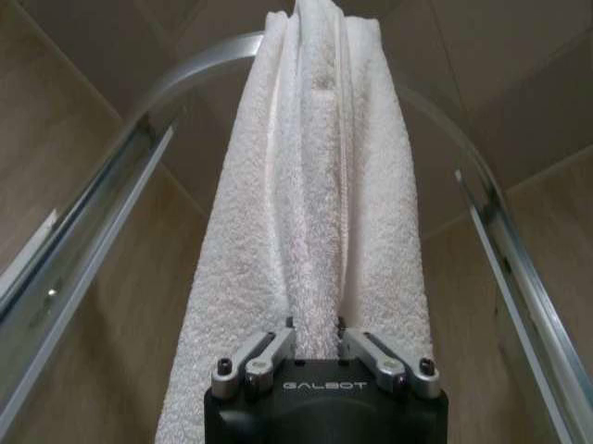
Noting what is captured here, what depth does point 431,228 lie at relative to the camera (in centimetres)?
107.4

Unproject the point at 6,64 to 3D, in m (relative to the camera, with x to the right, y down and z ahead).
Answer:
(-0.731, -0.304, 0.746)

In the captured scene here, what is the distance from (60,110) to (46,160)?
133mm

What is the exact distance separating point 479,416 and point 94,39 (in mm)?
1271

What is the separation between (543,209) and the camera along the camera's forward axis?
35.90 inches

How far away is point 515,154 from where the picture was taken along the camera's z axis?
92.3 centimetres

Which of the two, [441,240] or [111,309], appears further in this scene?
[441,240]

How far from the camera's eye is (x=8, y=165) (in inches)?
26.95

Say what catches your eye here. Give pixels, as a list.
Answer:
- hanging towel (315,240)

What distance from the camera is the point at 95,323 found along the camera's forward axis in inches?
28.45

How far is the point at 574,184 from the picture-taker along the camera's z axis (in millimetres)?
891

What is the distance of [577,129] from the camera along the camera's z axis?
869 mm

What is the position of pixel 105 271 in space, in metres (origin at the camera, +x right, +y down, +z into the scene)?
(-0.508, 0.085, 0.777)

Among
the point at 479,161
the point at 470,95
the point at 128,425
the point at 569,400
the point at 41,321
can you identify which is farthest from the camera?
the point at 470,95

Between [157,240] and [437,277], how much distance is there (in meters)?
0.92

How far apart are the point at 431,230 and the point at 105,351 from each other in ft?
3.37

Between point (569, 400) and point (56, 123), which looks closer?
point (569, 400)

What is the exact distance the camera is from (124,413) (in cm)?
72.1
